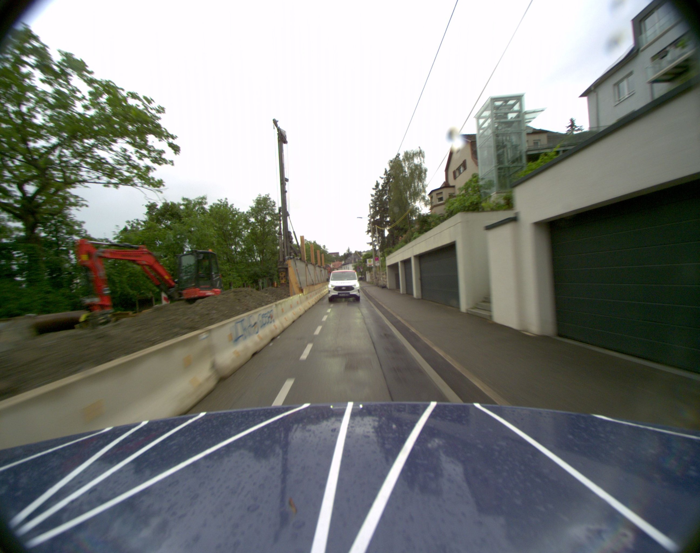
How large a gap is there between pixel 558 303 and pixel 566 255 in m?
0.92

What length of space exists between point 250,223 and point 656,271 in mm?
40054

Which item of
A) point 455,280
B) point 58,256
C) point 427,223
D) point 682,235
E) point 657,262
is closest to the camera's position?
point 682,235

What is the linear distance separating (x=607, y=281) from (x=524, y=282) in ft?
4.49

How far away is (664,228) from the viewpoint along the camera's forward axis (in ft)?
10.1

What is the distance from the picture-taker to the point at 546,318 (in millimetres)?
4765

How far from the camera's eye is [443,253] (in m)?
9.78

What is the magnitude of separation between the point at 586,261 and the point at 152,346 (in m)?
7.02

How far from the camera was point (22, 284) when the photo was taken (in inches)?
451

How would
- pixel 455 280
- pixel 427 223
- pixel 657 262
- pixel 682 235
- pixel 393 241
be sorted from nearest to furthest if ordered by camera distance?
pixel 682 235, pixel 657 262, pixel 455 280, pixel 427 223, pixel 393 241

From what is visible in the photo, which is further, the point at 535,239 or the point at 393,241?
the point at 393,241

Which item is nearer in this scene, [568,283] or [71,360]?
[71,360]

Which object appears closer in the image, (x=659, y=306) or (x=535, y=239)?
(x=659, y=306)

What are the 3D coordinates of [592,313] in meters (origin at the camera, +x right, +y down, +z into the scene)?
(3.94, 0.57, 4.02)

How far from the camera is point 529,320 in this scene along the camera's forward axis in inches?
194

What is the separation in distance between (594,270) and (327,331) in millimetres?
6053

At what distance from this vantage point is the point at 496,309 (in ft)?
19.3

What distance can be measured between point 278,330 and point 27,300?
10203mm

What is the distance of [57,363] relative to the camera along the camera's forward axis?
2.90 meters

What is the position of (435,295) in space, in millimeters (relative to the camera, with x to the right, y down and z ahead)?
(3737, 718, 10895)

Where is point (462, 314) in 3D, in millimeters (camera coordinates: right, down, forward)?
(3486, 1116, 7738)

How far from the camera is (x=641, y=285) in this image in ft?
10.8

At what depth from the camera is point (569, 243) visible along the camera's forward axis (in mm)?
4352
